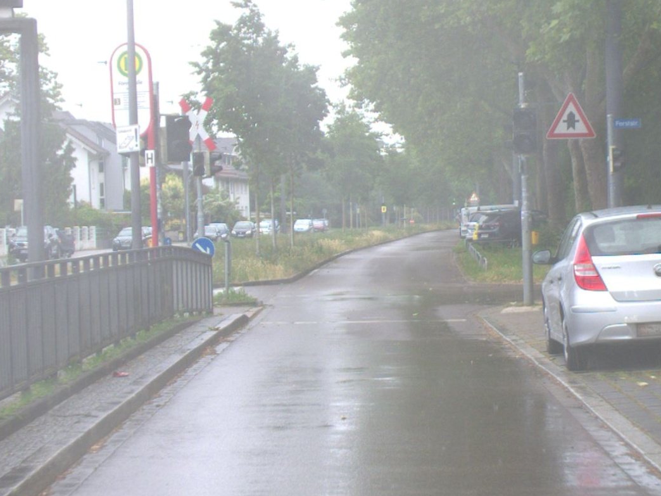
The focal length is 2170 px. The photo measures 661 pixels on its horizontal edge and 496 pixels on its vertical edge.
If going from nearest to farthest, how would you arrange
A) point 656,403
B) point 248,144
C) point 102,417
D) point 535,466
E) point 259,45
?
point 102,417
point 656,403
point 535,466
point 248,144
point 259,45

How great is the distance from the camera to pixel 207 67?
4949 centimetres

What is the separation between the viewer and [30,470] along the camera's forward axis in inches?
486

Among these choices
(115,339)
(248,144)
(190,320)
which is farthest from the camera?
(248,144)

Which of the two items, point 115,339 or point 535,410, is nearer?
point 115,339

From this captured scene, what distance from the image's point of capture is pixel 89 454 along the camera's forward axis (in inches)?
525

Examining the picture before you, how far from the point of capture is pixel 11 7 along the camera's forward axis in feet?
55.0

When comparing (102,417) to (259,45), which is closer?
(102,417)

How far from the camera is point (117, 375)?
18657mm

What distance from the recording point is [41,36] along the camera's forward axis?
54.7ft

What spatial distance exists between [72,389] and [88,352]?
1.14m

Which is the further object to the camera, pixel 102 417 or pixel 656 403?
pixel 656 403

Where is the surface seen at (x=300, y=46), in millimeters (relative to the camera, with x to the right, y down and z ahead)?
(-774, -5193, 56301)

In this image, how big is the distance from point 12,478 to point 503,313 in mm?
21770

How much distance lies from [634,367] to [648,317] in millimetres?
548

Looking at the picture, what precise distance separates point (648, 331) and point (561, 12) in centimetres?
1275

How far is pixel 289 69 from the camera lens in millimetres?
55793

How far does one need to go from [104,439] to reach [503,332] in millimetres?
15259

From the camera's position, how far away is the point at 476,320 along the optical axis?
104 feet

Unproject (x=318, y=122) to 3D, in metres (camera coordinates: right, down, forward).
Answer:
(-0.35, -3.51, 61.10)

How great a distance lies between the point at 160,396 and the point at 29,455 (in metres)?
4.72

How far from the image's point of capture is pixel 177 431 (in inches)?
608

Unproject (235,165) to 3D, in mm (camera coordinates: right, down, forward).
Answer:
(-2176, -1890, 49712)
